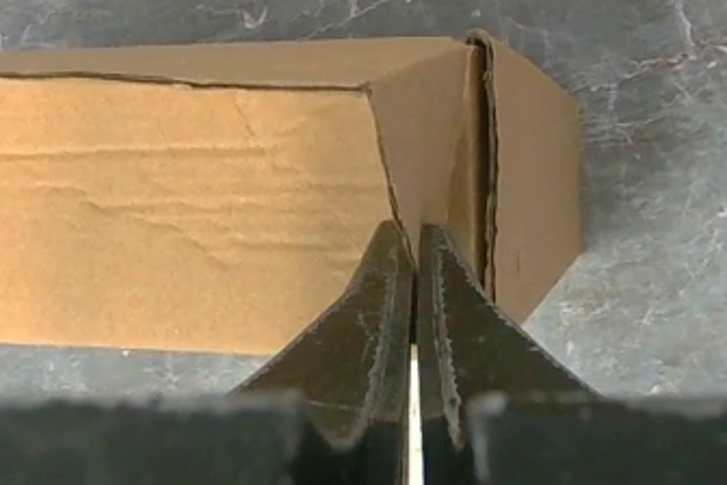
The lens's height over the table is three hundred thirty-three millimetres.
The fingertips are one hundred ninety-two millimetres off the table.
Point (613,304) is zero millimetres above the table.
